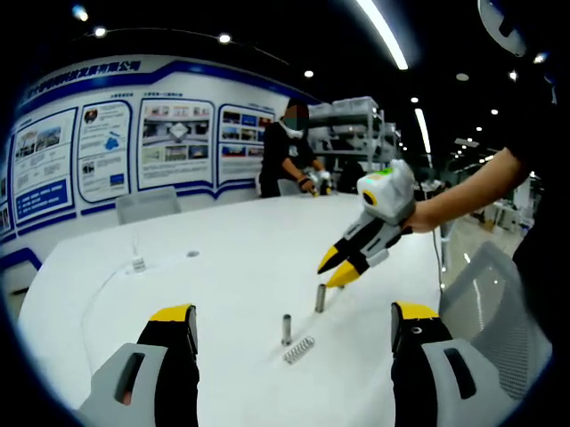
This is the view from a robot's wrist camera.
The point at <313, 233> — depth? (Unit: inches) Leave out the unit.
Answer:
27.6
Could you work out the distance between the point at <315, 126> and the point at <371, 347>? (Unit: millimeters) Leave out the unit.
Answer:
3456
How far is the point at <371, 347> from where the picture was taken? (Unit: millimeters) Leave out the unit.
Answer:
216
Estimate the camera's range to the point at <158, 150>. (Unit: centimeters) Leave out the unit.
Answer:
159.9
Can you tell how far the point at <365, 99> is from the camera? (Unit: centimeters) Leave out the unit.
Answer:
199.0
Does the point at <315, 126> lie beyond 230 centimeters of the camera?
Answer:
yes
